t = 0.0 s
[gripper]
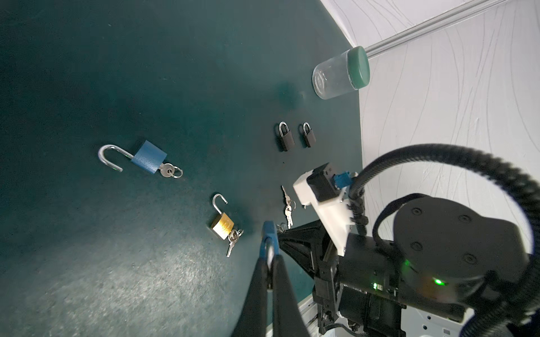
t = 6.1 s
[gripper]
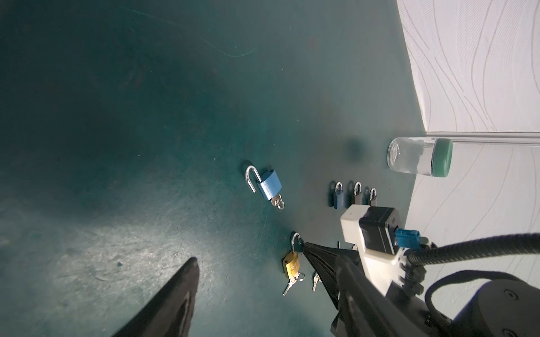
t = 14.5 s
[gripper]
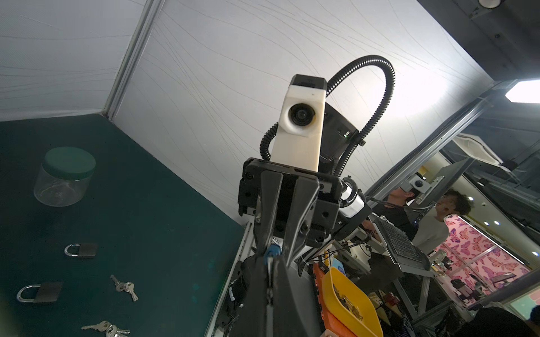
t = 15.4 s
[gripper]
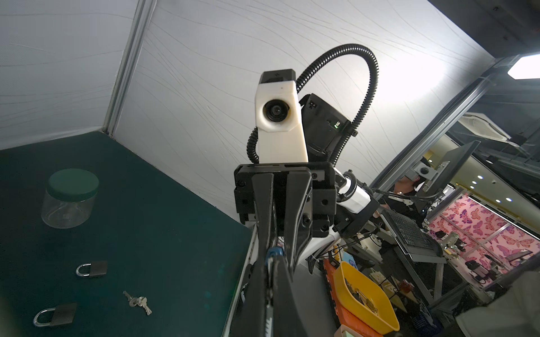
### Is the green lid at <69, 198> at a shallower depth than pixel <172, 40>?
Yes

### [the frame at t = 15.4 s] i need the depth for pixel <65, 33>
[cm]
49.2

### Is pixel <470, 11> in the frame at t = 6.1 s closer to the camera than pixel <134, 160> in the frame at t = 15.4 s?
Yes

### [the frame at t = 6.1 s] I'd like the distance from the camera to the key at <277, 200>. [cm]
23.0

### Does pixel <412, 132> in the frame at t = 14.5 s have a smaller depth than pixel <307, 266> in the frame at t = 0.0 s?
No

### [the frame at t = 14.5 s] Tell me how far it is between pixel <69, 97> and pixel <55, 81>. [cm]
7.7

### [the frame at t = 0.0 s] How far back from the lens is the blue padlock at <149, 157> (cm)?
19.3

